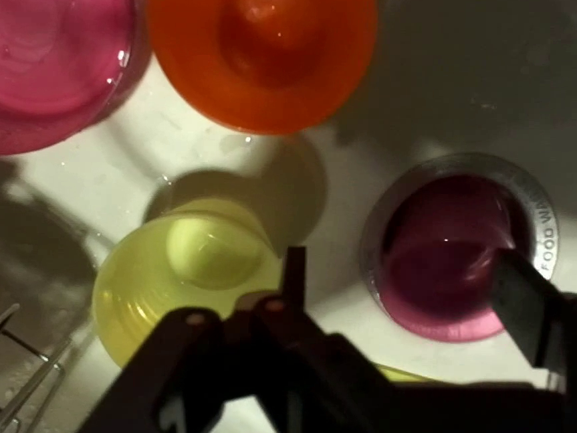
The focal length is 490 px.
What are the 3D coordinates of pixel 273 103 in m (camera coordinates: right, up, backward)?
(-0.005, 0.042, -0.183)

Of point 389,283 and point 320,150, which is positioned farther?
point 389,283

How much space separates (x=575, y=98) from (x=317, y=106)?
16.2 cm

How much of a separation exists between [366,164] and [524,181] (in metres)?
0.088

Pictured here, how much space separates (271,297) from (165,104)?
0.160m

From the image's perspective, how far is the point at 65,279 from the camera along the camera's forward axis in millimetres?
266

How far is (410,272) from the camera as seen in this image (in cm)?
28.5

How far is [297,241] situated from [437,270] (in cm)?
8.6

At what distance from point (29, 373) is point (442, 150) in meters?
0.250

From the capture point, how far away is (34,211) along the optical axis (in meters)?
0.260

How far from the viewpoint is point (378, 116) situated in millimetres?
257

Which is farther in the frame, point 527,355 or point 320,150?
point 320,150

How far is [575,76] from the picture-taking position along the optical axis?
0.250 metres

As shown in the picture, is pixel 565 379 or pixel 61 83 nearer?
pixel 565 379

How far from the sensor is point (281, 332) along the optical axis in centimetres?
10.9

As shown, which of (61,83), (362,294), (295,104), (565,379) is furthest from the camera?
(362,294)

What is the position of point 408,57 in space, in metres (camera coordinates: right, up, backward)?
(0.061, 0.081, -0.249)

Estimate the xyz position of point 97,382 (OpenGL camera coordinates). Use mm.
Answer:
(-103, -90, -268)

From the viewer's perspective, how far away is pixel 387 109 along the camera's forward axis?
256 millimetres

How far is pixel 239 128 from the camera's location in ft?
0.565

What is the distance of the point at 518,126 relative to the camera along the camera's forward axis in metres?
0.257

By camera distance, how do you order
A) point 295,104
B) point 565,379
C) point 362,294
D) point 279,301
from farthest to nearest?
point 362,294 > point 295,104 > point 279,301 > point 565,379

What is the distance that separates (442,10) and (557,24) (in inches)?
2.31
